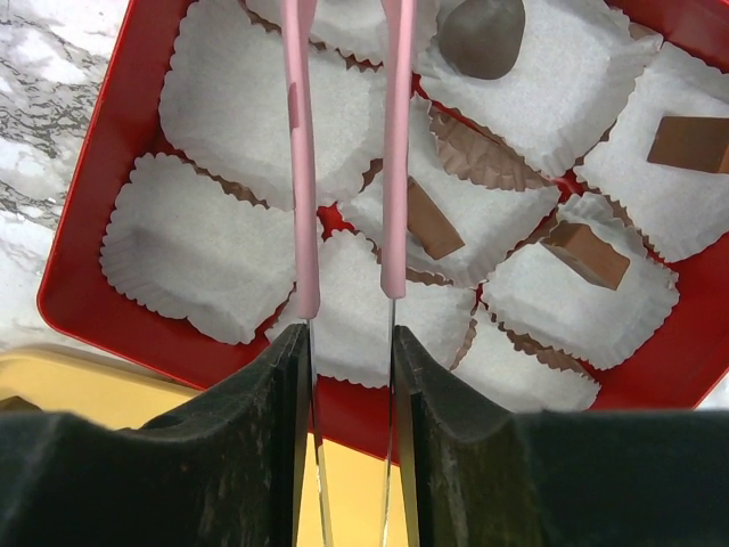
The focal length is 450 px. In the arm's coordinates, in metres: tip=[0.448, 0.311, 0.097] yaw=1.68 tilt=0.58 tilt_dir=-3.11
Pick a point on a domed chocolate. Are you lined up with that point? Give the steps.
Domed chocolate: at (483, 37)
Spot straight below the gripper: (349, 275)
Gap right in the image ~ 0.053 m
Gap up in the image ~ 0.099 m
Image right, in the arm's axes = (cos(yaw), sin(yaw)) = (cos(1.68), sin(1.68)) = (-0.109, 0.994)
Image up, in the arm's axes = (-sin(yaw), cos(yaw)) = (-0.994, -0.109)
Move = gap right * image right + gap up * image up = 0.053 * (-0.109, 0.994) + 0.099 * (-0.994, -0.109) = (-0.104, 0.042) m
Target = tip + move = (0.448, 0.311) + (-0.104, 0.042) = (0.344, 0.353) m
Length of the move = sqrt((-0.104)**2 + 0.042**2) = 0.112 m
Lined up (within 0.02 m)? 0.112 >= 0.02, so no
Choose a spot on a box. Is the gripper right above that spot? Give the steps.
Box: at (103, 171)
Spot straight below the gripper: (349, 275)
Gap right in the image ~ -0.086 m
Gap up in the image ~ 0.054 m
Image right, in the arm's axes = (cos(yaw), sin(yaw)) = (cos(1.68), sin(1.68)) = (-0.109, 0.994)
Image up, in the arm's axes = (-sin(yaw), cos(yaw)) = (-0.994, -0.109)
Move = gap right * image right + gap up * image up = -0.086 * (-0.109, 0.994) + 0.054 * (-0.994, -0.109) = (-0.044, -0.091) m
Target = tip + move = (0.448, 0.311) + (-0.044, -0.091) = (0.404, 0.220) m
Length of the move = sqrt((-0.044)**2 + (-0.091)**2) = 0.101 m
Lined up (within 0.02 m)? 0.101 >= 0.02, so no
